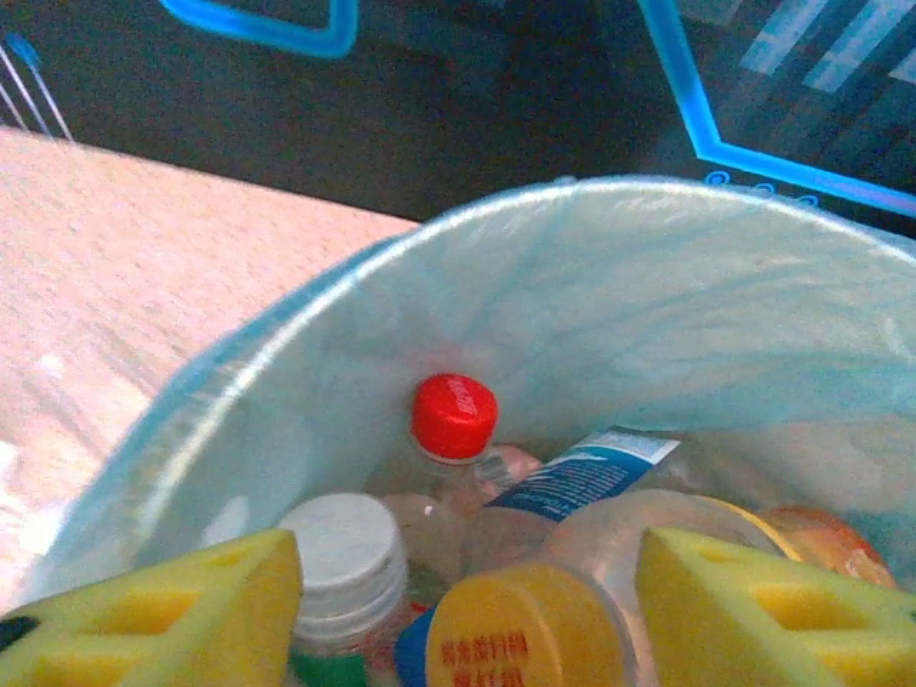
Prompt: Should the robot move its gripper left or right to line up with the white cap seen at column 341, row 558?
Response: Left

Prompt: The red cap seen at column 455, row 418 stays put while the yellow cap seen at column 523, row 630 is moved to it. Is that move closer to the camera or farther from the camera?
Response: Farther

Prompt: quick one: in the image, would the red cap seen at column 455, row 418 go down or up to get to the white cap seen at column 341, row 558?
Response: Down

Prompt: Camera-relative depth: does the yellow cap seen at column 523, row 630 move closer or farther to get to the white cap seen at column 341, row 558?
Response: Farther

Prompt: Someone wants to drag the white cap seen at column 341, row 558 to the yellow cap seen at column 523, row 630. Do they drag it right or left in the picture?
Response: Right

